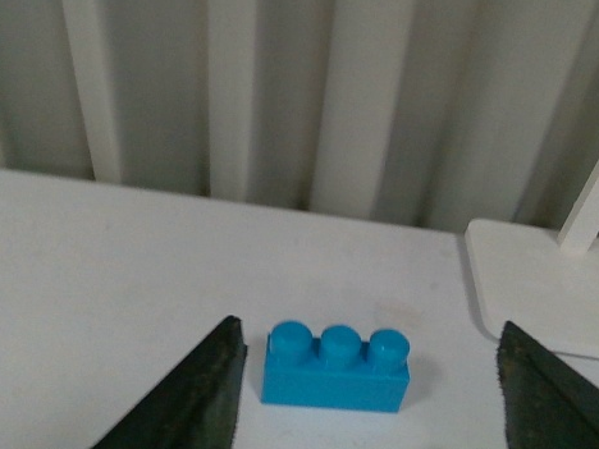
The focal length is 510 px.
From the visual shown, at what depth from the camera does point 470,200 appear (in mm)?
576

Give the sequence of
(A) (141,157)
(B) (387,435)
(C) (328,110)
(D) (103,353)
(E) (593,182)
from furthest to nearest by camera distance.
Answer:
(A) (141,157)
(C) (328,110)
(E) (593,182)
(D) (103,353)
(B) (387,435)

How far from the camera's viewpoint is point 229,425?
89 mm

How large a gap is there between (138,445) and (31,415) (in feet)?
1.095

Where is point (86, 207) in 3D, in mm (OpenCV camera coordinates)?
(-229, -18, 556)

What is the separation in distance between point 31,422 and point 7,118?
38.8cm

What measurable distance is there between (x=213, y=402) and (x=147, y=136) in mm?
549

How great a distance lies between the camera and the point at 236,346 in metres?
0.089

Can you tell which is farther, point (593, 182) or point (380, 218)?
point (380, 218)

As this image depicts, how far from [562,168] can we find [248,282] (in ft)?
1.234

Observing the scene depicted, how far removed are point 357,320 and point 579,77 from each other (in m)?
0.343

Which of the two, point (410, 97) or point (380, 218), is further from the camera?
point (380, 218)

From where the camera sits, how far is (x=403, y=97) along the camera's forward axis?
543 mm

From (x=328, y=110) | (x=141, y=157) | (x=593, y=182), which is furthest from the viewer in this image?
(x=141, y=157)

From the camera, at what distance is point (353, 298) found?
46.8 cm

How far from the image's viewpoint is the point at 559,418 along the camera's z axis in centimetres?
7.5

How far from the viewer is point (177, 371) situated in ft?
0.265

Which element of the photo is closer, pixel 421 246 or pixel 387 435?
pixel 387 435

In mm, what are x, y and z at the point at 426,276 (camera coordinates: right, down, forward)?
(128, 53, 510)

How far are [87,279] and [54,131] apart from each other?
0.729 ft

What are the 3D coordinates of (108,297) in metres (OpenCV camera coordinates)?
(-0.164, 0.063, 0.440)

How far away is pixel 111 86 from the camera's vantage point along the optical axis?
546 millimetres

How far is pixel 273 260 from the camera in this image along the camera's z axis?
510mm
